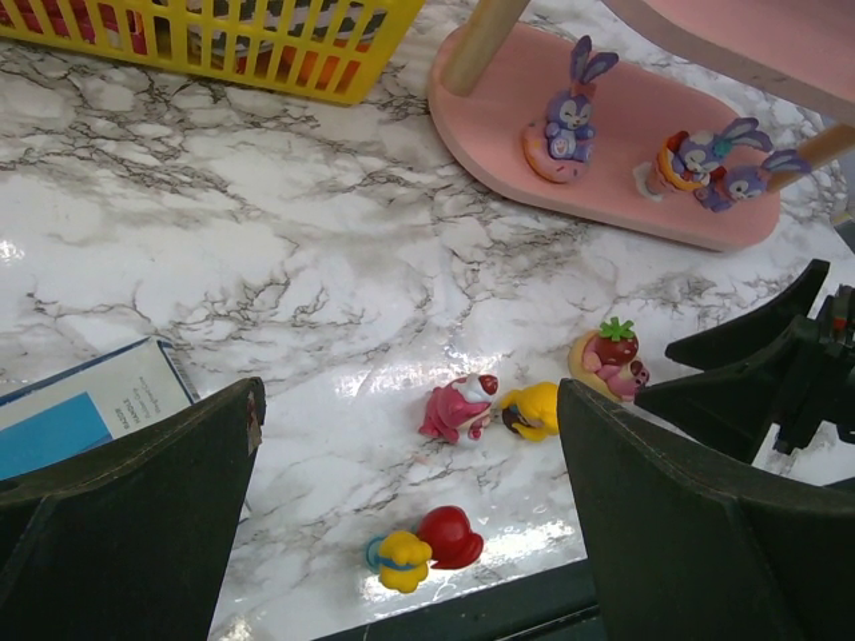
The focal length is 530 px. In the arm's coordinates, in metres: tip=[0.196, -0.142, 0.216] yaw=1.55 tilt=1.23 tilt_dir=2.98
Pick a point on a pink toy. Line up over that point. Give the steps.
Pink toy: at (458, 406)
Going straight down, the gripper lands at: (301, 453)
Error right in the image ~ 0.085 m
Error up in the image ~ 0.026 m
Image right, in the arm's axes = (cos(yaw), sin(yaw)) = (cos(1.55), sin(1.55)) = (0.021, 1.000)
Image up, in the arm's axes = (-sin(yaw), cos(yaw)) = (-1.000, 0.021)
Move = error right * image right + error up * image up = 0.085 * (0.021, 1.000) + 0.026 * (-1.000, 0.021) = (-0.024, 0.086) m
Goal = tip + move = (0.196, -0.142) + (-0.024, 0.086) = (0.172, -0.056) m
Length of the move = sqrt((-0.024)**2 + 0.086**2) = 0.089 m
Lined up already (within 0.02 m)? 0.089 >= 0.02, so no
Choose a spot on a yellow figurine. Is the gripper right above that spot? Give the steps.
Yellow figurine: at (529, 410)
Going straight down, the gripper lands at: (301, 453)
Error right in the image ~ 0.141 m
Error up in the image ~ 0.028 m
Image right, in the arm's axes = (cos(yaw), sin(yaw)) = (cos(1.55), sin(1.55)) = (0.021, 1.000)
Image up, in the arm's axes = (-sin(yaw), cos(yaw)) = (-1.000, 0.021)
Move = error right * image right + error up * image up = 0.141 * (0.021, 1.000) + 0.028 * (-1.000, 0.021) = (-0.025, 0.142) m
Goal = tip + move = (0.196, -0.142) + (-0.025, 0.142) = (0.171, 0.000) m
Length of the move = sqrt((-0.025)**2 + 0.142**2) = 0.144 m
Lined up (within 0.02 m)? 0.144 >= 0.02, so no
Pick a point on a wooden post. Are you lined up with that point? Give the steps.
Wooden post: at (488, 34)
Going straight down, the gripper lands at: (301, 453)
Error right in the image ~ 0.093 m
Error up in the image ~ 0.282 m
Image right, in the arm's axes = (cos(yaw), sin(yaw)) = (cos(1.55), sin(1.55)) = (0.021, 1.000)
Image up, in the arm's axes = (-sin(yaw), cos(yaw)) = (-1.000, 0.021)
Move = error right * image right + error up * image up = 0.093 * (0.021, 1.000) + 0.282 * (-1.000, 0.021) = (-0.280, 0.099) m
Goal = tip + move = (0.196, -0.142) + (-0.280, 0.099) = (-0.084, -0.043) m
Length of the move = sqrt((-0.280)**2 + 0.099**2) = 0.297 m
Lined up (within 0.02 m)? 0.297 >= 0.02, so no
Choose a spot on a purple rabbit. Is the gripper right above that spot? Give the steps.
Purple rabbit: at (568, 132)
Going straight down, the gripper lands at: (301, 453)
Error right in the image ~ 0.180 m
Error up in the image ~ 0.249 m
Image right, in the arm's axes = (cos(yaw), sin(yaw)) = (cos(1.55), sin(1.55)) = (0.021, 1.000)
Image up, in the arm's axes = (-sin(yaw), cos(yaw)) = (-1.000, 0.021)
Move = error right * image right + error up * image up = 0.180 * (0.021, 1.000) + 0.249 * (-1.000, 0.021) = (-0.245, 0.185) m
Goal = tip + move = (0.196, -0.142) + (-0.245, 0.185) = (-0.049, 0.043) m
Length of the move = sqrt((-0.245)**2 + 0.185**2) = 0.307 m
Lined up (within 0.02 m)? 0.307 >= 0.02, so no
